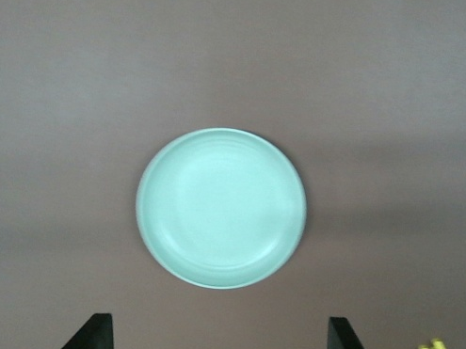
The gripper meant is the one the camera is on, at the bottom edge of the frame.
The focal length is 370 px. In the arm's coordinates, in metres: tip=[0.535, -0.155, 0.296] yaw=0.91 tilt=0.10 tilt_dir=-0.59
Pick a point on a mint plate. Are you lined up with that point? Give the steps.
Mint plate: pixel (221, 208)
Where the gripper would land: (234, 202)
Error right in the picture: about -0.015 m
Error up in the picture: about -0.008 m
Picture right, in the arm's axes = (cos(yaw), sin(yaw)) = (cos(0.91), sin(0.91)) = (0.614, 0.790)
Picture up, in the arm's axes = (-sin(yaw), cos(yaw)) = (-0.790, 0.614)
Move = error right * picture right + error up * picture up = -0.015 * (0.614, 0.790) + (-0.008) * (-0.790, 0.614) = (-0.003, -0.017) m
New position = tip + move = (0.535, -0.155) + (-0.003, -0.017) = (0.532, -0.172) m
Length of the move = sqrt((-0.003)^2 + (-0.017)^2) = 0.017 m
Lined up (within 0.02 m)? 0.017 < 0.02, so yes
